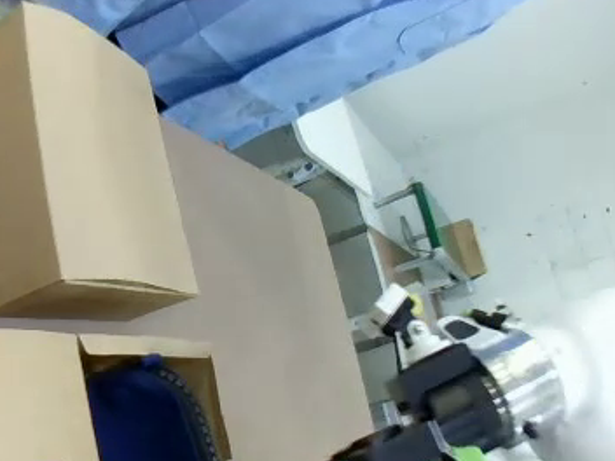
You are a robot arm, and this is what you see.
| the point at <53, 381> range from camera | 36.0 centimeters |
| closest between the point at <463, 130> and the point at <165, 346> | the point at <165, 346> |
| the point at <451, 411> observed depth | 45.0 centimeters |
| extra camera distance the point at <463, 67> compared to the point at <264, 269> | 215.3 centimeters |
